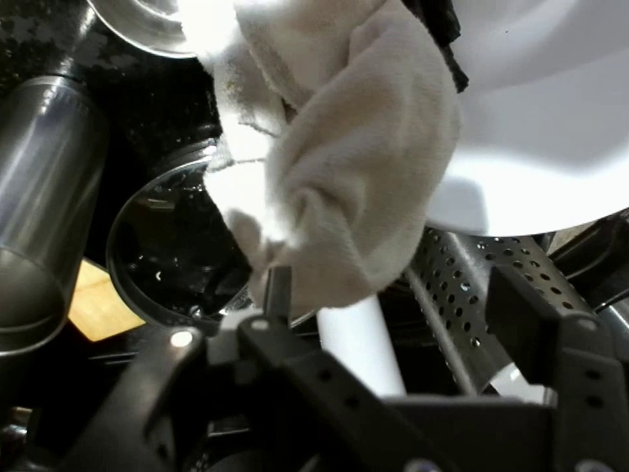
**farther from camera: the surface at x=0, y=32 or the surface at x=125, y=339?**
surface at x=125, y=339

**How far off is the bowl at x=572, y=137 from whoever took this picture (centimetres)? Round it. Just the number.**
33

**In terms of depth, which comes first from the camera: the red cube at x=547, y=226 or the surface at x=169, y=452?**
Not in view

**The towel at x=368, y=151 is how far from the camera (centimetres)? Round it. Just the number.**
17

